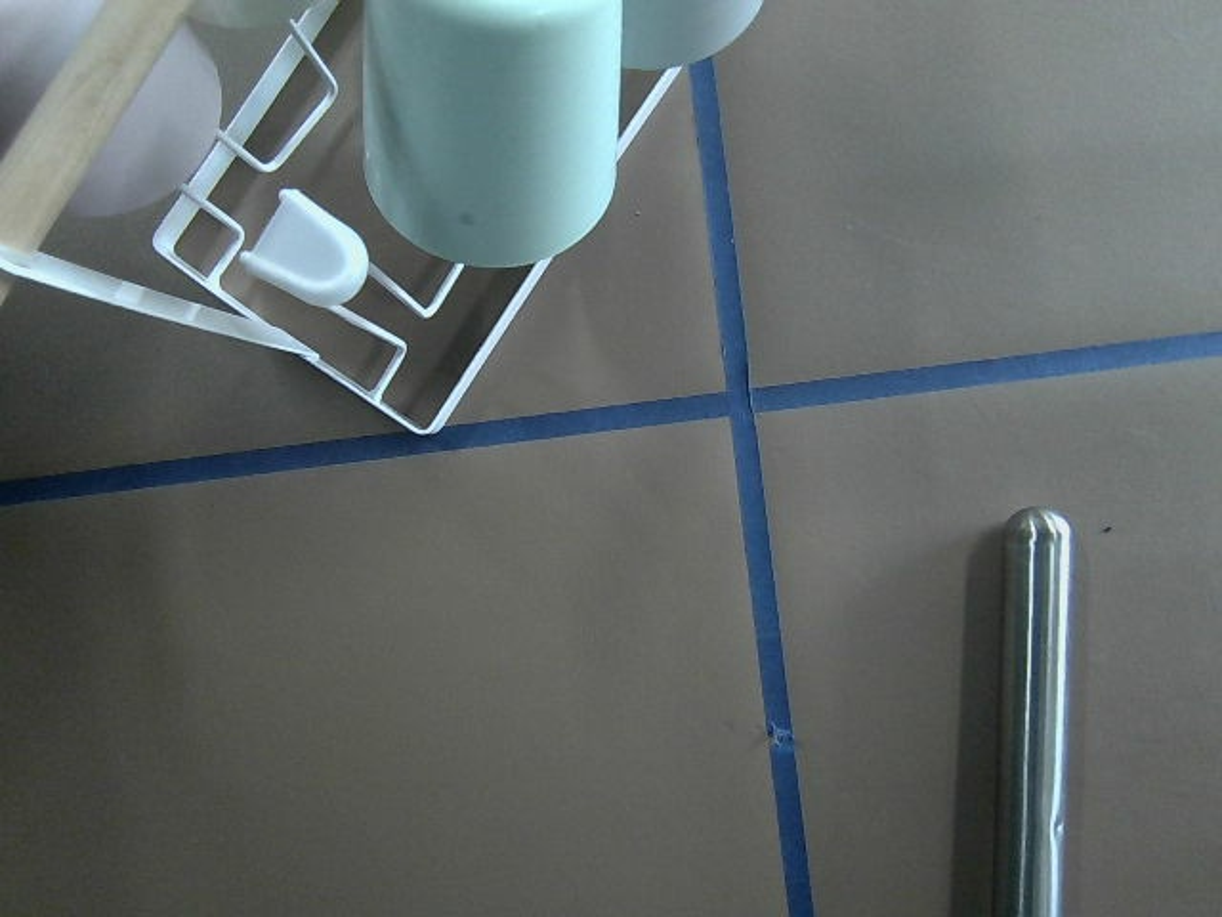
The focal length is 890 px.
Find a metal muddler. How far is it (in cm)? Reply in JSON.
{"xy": [1033, 753], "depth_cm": 33.7}
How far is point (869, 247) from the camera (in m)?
0.346
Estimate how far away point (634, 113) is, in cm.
34.4
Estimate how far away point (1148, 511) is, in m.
0.346
